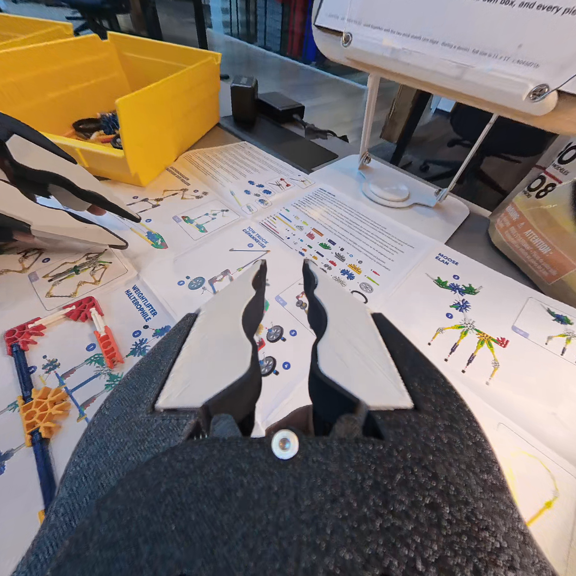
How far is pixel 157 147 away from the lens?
13.03 inches

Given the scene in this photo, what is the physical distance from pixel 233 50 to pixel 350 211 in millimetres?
5231

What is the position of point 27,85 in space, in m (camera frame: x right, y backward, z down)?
(-0.359, -0.334, -0.279)

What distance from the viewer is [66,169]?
0.703 ft

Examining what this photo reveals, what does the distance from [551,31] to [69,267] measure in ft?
1.522

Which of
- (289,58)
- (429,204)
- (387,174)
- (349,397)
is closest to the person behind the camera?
(349,397)

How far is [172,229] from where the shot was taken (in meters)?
0.289

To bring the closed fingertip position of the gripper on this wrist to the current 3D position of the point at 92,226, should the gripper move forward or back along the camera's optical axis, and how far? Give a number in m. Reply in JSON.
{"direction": "forward", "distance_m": 0.061}

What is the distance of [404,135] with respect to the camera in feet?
5.620

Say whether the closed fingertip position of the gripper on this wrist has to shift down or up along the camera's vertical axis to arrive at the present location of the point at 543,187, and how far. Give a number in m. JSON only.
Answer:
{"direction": "up", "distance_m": 0.107}

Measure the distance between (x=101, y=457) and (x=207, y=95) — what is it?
0.521 m

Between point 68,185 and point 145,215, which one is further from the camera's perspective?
point 145,215

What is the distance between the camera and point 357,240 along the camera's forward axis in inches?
12.07

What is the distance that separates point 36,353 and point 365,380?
9.94 inches

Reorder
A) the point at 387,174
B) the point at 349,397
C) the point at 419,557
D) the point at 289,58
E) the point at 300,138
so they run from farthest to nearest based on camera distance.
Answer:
the point at 289,58
the point at 300,138
the point at 387,174
the point at 349,397
the point at 419,557

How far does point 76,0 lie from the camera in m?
2.243

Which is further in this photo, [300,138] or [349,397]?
[300,138]

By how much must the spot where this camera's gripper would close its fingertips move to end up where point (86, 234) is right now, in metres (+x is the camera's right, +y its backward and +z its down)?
(-0.177, -0.060, -0.033)

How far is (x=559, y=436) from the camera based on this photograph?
181mm

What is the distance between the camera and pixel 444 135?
253.8 centimetres

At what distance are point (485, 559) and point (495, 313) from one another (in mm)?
271

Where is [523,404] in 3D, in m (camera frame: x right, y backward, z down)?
(0.189, -0.194, 0.094)

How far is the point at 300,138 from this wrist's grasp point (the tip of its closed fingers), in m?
0.440

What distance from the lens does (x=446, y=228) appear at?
0.342 m

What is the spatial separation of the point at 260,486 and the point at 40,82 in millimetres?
569

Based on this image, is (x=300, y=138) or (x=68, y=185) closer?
(x=68, y=185)

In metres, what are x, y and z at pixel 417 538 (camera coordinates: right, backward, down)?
(0.021, -0.040, 0.041)
